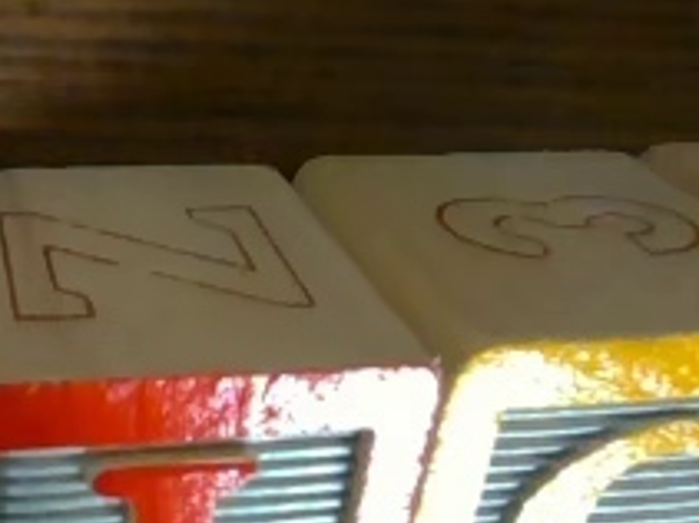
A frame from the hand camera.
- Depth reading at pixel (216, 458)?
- about 62 millimeters
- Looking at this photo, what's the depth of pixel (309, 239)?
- about 76 millimeters
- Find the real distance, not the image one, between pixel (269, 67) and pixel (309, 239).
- about 16 millimeters
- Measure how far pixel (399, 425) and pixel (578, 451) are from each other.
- about 12 millimeters
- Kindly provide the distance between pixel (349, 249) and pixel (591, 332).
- about 17 millimeters
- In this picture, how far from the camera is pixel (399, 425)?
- about 65 millimeters
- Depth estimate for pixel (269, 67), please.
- about 85 millimeters
